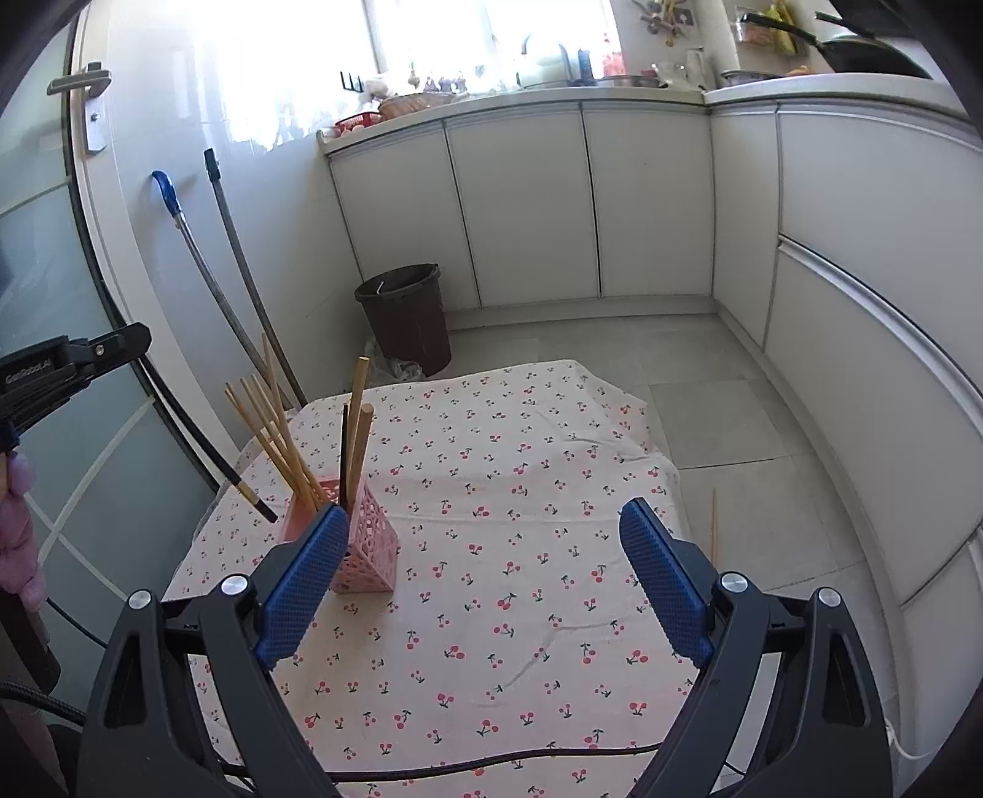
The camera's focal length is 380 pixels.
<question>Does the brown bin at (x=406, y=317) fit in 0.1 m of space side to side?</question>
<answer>Nope.</answer>
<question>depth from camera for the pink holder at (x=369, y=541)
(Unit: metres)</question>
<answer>0.309 m.</answer>
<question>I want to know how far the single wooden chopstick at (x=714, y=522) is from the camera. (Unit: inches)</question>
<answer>22.8 in.</answer>
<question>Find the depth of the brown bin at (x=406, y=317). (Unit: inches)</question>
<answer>39.9 in.</answer>
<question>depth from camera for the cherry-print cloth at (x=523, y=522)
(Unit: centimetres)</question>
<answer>37.2 cm.</answer>
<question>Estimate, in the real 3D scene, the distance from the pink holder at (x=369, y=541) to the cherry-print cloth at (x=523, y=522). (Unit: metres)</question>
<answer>0.154 m.</answer>
